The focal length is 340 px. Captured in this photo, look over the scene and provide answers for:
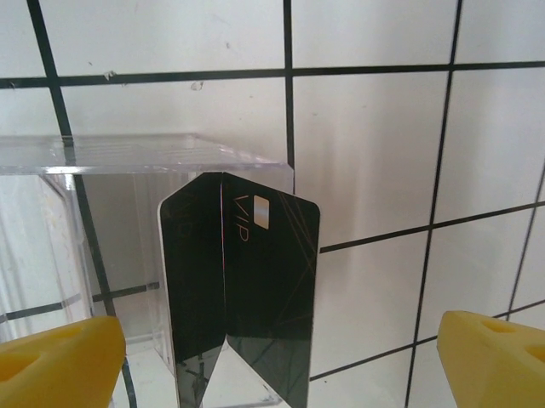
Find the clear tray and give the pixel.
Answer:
(128, 153)

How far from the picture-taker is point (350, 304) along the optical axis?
0.732 feet

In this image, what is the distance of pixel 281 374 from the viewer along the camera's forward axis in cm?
13.0

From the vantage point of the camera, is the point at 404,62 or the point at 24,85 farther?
the point at 404,62

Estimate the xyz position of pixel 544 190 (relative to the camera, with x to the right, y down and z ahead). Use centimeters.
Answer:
(20.6, -1.3, 25.2)

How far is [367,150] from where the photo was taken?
189mm

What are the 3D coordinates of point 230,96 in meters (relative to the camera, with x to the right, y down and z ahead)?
(-0.019, -0.052, 0.156)

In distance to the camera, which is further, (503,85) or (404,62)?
(503,85)

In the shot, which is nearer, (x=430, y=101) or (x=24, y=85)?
(x=24, y=85)

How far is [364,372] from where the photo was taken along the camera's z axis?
0.822ft

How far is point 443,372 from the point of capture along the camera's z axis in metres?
0.285

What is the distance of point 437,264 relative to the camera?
23.9 cm

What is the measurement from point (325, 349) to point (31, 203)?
192 mm

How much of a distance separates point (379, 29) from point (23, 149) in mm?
171

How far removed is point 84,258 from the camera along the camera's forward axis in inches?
6.13

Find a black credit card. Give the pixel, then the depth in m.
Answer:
(271, 289), 0.124 m

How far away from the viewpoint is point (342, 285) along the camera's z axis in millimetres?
215

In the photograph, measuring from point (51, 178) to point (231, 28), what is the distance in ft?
0.330

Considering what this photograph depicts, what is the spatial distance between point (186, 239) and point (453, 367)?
89 mm
